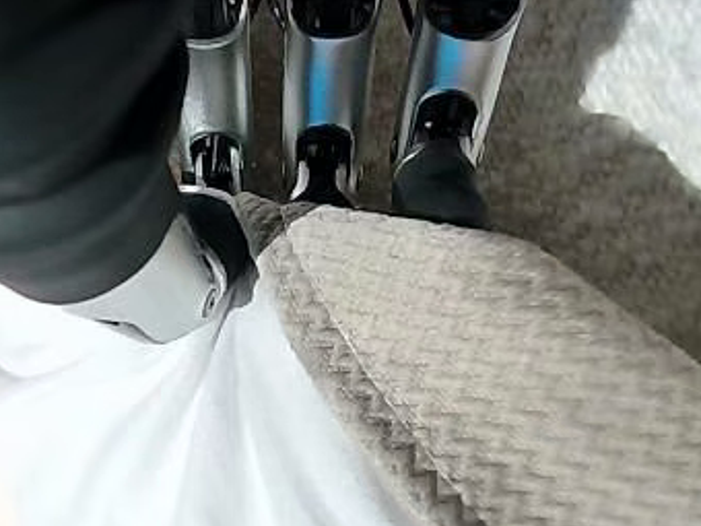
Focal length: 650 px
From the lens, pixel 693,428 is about 90 millimetres away.
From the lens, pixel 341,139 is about 134 millimetres away.
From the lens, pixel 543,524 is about 81 millimetres away.
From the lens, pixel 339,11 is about 117 millimetres away.
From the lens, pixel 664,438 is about 88 millimetres away.
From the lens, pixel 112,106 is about 60 millimetres away.
